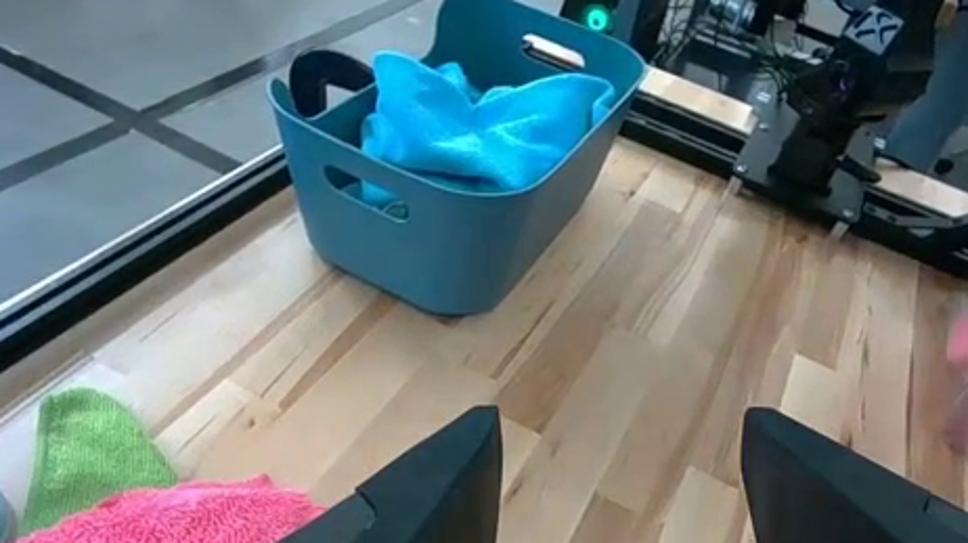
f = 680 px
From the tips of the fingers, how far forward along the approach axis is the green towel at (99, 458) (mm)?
approx. 193 millimeters

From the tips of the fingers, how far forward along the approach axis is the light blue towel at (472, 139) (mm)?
approx. 402 millimeters

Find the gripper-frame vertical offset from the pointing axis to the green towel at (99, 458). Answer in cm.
12.0 centimeters down

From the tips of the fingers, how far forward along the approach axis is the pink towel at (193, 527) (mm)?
approx. 129 millimeters

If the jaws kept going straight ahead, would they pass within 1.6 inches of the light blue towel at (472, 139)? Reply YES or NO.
NO

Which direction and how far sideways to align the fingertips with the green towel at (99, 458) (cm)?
24.2 centimeters left

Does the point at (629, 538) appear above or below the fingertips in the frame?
below

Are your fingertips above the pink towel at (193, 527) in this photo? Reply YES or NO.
YES

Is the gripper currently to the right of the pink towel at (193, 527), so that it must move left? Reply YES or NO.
YES

